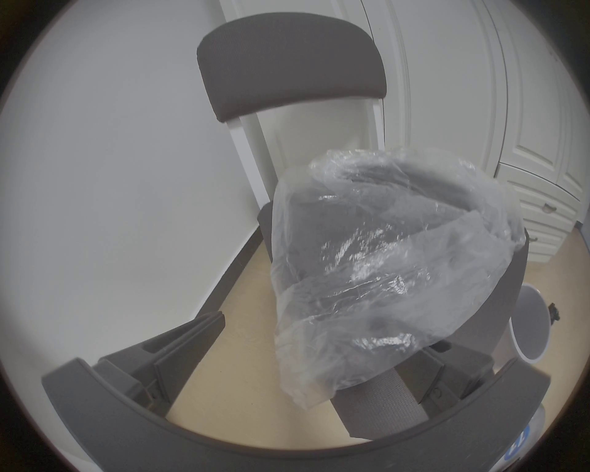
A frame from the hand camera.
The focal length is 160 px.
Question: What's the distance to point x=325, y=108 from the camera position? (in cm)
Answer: 38.0

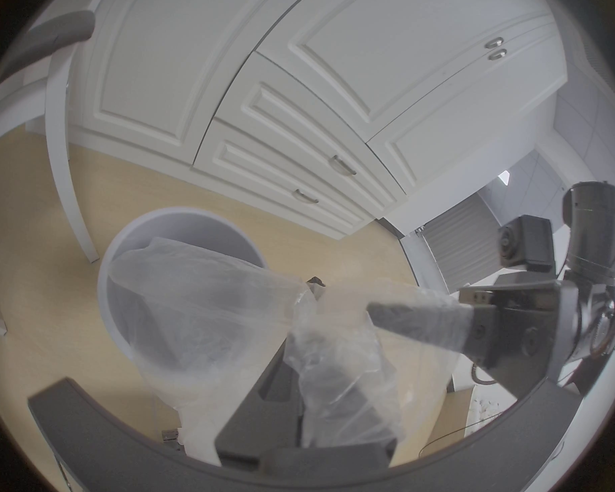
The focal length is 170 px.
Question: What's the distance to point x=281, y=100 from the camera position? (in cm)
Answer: 33.8

